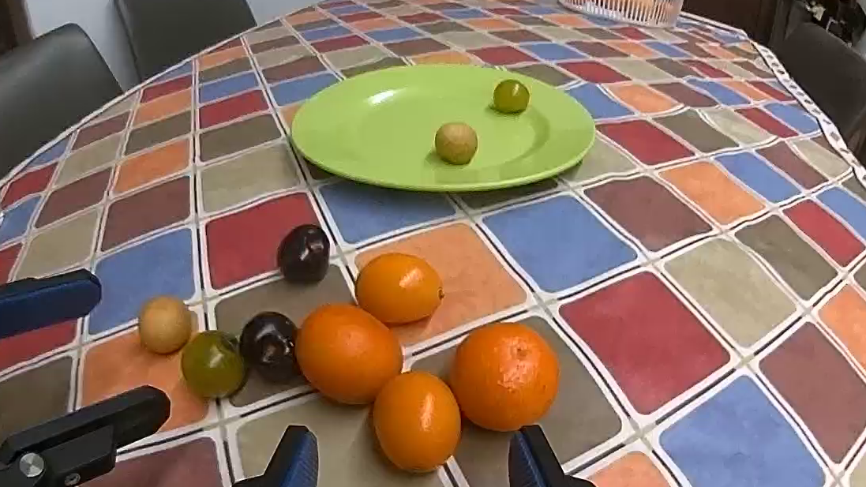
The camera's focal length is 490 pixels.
Given the orange fruit at pixel x=504, y=376 and the tan round fruit at pixel x=162, y=319, the object that is smaller in reality is the tan round fruit.
Pushing the orange fruit at pixel x=504, y=376 to the green plate at pixel x=373, y=126 moves it, in depth from the camera, farther
Considering only the image's vertical axis, the way the tan round fruit at pixel x=162, y=319 lies from the green plate at pixel x=373, y=126 is down.
Answer: to be horizontally centred in the photo, the tan round fruit at pixel x=162, y=319 moves right.
